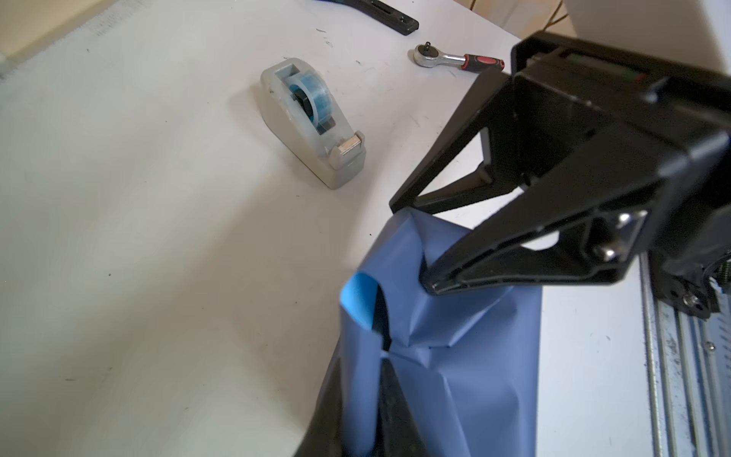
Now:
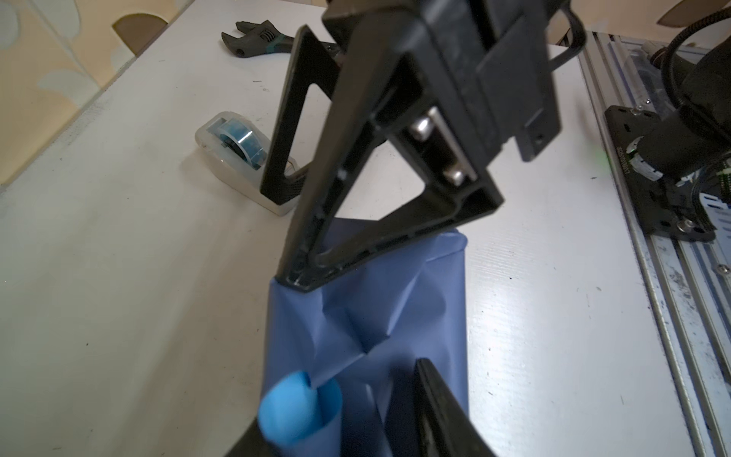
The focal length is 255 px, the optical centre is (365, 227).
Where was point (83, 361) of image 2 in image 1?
[104, 291]
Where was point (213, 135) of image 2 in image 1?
[283, 82]
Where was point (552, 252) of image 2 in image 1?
[575, 294]
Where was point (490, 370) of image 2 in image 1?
hidden
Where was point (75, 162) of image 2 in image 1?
[105, 58]
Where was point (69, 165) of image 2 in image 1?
[98, 60]
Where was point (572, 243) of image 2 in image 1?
[593, 290]
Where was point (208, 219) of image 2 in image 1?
[254, 170]
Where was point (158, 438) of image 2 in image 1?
[182, 389]
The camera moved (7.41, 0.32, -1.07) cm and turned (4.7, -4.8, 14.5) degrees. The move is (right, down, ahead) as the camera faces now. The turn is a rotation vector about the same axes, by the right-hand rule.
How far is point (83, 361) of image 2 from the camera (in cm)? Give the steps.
In image 1: (104, 291)
Lens distortion: small, but non-square pixels can throw off triangulation
Estimated depth ≈ 21.6 cm
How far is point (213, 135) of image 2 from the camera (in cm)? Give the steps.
In image 1: (283, 82)
Lens distortion: small, but non-square pixels can throw off triangulation
Estimated depth ≈ 26.5 cm
